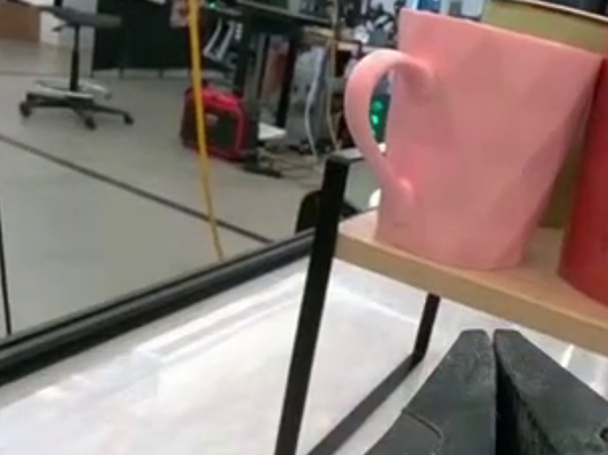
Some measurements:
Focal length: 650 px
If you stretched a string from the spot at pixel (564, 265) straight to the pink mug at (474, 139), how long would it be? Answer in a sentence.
I'd say 8 centimetres.
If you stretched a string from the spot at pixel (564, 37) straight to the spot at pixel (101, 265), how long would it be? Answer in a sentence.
I'd say 262 centimetres.
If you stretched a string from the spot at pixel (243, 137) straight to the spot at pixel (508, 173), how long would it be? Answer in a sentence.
I'd say 432 centimetres.
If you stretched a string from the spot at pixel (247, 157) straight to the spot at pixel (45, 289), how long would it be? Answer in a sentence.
I'd say 225 centimetres.
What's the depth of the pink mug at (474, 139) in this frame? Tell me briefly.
Approximately 26 centimetres.
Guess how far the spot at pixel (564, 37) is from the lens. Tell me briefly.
Roughly 32 centimetres from the viewpoint.
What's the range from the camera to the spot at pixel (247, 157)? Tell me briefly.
459 centimetres.
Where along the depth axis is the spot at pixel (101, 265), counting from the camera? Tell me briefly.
Roughly 277 centimetres from the viewpoint.
